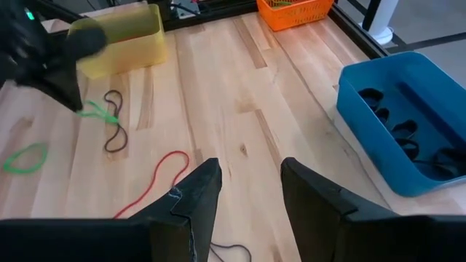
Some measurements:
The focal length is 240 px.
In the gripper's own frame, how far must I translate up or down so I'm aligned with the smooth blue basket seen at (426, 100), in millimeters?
Down by 27 mm.
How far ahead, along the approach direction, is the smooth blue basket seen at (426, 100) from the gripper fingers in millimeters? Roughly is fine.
240 mm.
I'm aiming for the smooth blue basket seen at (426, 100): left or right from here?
Right.
